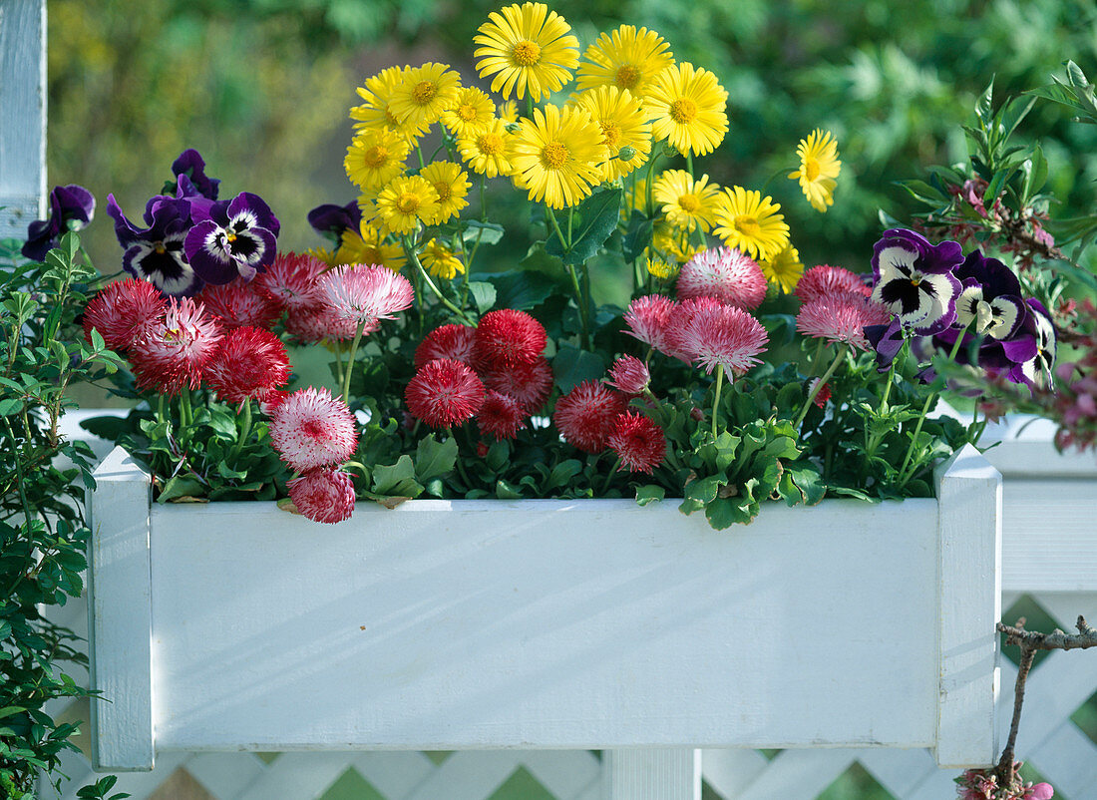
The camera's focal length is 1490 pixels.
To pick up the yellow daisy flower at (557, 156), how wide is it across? 0.058 m
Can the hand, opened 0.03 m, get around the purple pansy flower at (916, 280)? no
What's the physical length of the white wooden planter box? 0.521 m
